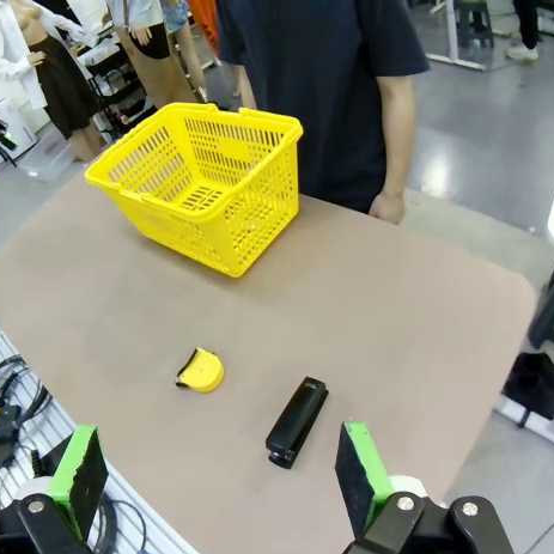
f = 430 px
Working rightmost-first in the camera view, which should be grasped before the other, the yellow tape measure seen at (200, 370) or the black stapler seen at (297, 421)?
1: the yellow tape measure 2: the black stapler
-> 2: the black stapler
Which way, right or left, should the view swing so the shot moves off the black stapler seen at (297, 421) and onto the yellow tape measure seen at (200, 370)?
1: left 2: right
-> 1: left
